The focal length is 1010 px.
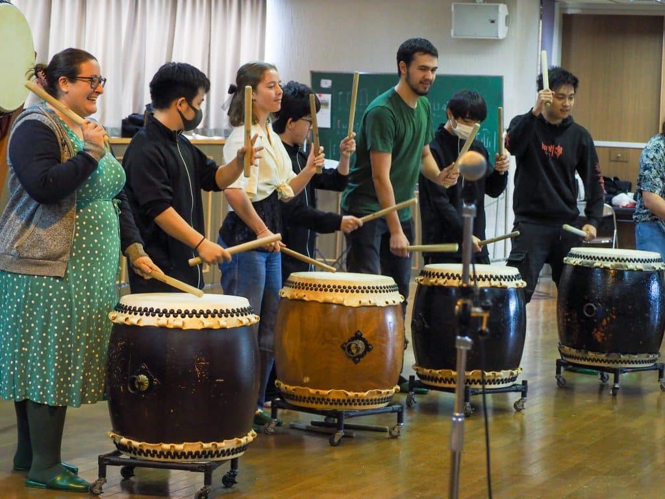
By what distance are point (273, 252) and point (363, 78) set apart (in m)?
5.30

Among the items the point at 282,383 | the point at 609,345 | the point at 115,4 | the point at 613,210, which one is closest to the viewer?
the point at 282,383

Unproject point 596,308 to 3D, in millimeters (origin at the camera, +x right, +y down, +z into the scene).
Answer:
(1280, 288, 4910)

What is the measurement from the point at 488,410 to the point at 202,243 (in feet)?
6.01

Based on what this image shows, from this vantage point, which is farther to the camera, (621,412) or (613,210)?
(613,210)

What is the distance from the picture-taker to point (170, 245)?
344 cm

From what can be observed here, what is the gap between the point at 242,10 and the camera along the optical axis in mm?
8852

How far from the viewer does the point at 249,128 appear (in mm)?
3367

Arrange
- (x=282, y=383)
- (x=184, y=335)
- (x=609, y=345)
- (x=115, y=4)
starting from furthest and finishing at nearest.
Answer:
(x=115, y=4) > (x=609, y=345) > (x=282, y=383) > (x=184, y=335)

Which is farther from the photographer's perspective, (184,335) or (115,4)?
(115,4)

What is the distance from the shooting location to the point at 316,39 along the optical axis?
945 centimetres

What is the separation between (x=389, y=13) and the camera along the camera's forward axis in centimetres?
927

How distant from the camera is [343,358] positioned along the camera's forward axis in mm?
3812

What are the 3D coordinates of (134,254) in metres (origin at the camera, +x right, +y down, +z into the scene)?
(-0.64, 0.02, 3.29)

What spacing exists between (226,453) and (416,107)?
2.01 metres

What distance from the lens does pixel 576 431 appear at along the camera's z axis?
417cm

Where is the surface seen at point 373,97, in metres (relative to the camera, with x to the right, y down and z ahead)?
(0.37, -1.35, 8.97)

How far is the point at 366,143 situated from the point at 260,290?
93 cm

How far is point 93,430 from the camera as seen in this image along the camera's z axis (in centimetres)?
397

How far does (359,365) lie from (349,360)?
0.14 ft

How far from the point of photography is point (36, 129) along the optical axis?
3.05 metres

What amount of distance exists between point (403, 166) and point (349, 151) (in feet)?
1.15

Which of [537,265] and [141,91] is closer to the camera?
[537,265]
